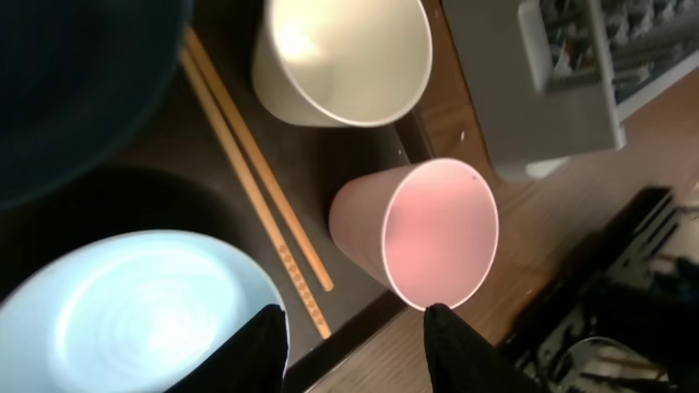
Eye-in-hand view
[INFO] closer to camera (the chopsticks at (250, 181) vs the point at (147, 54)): the point at (147, 54)
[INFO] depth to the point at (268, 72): 161 millimeters
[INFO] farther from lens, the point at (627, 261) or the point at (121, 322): the point at (627, 261)
